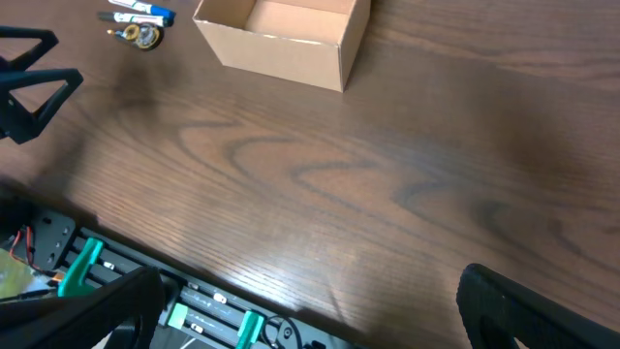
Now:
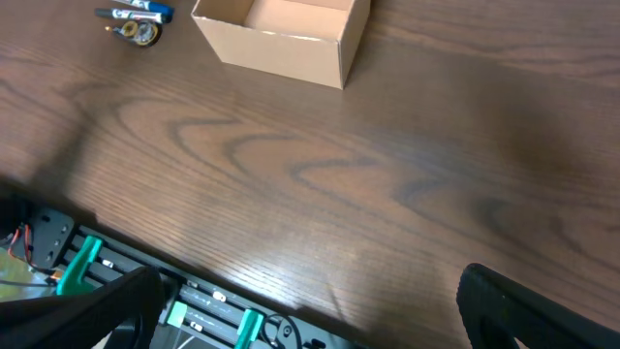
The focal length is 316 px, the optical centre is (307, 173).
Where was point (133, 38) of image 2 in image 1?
[134, 41]
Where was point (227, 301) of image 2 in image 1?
[227, 303]
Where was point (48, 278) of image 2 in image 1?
[51, 281]
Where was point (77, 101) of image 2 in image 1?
[78, 103]
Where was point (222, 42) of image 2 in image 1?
[223, 45]
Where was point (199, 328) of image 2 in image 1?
[199, 329]
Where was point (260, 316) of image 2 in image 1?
[260, 318]
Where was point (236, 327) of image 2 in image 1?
[237, 328]
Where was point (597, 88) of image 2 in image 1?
[594, 91]
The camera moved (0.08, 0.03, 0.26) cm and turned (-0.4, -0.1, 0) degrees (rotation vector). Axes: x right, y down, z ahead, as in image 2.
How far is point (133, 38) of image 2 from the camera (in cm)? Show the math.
Match in image 1: (134, 41)
Lens distortion: small
Without the rotation = (134, 41) rotated by (0.4, 0.1, 0) degrees = (134, 39)
Disparity in x = 134 - 133 = 1 px, too small to triangulate
Estimated depth ≈ 50.2 cm
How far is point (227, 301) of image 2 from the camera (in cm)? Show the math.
Match in image 1: (227, 303)
Lens distortion: small
Without the rotation = (227, 303) rotated by (0.4, 0.1, 0) degrees = (228, 300)
Disparity in x = 228 - 227 = 1 px, too small to triangulate
Estimated depth ≈ 36.5 cm
